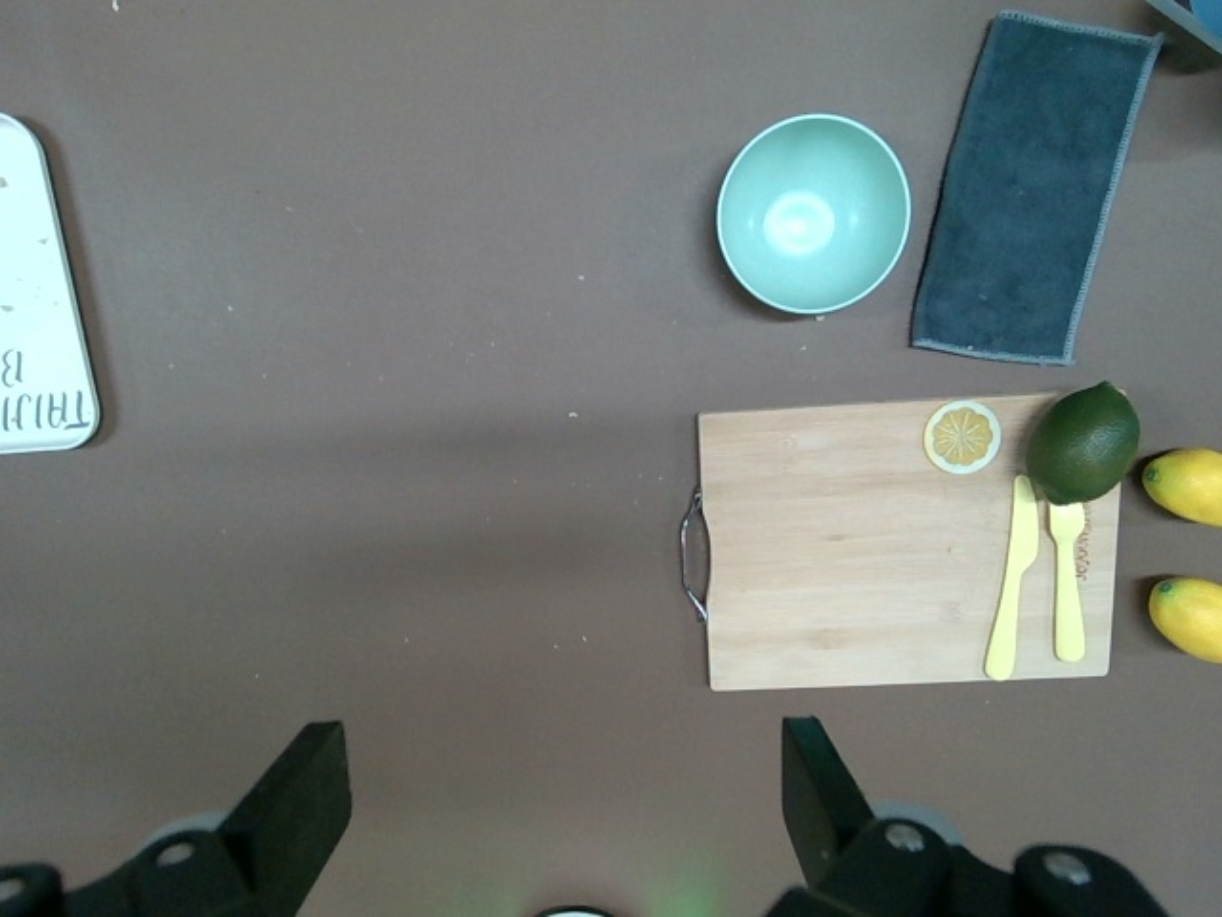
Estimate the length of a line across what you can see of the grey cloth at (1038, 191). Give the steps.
Actual span ≈ 12.4 cm
Endpoints: (948, 166), (1107, 211)
Apparent span = sqrt((1107 - 948)^2 + (211 - 166)^2) = 165 px
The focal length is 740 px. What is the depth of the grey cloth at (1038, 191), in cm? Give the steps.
Distance from the camera = focal length * actual span / apparent span = 740 * 12.4 / 165 = 55.6 cm
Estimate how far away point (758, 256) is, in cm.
55.5
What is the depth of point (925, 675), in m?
0.617
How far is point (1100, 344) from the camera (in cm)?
56.9
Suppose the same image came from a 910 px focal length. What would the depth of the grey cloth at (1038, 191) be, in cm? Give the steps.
Distance from the camera = focal length * actual span / apparent span = 910 * 12.4 / 165 = 68.4 cm
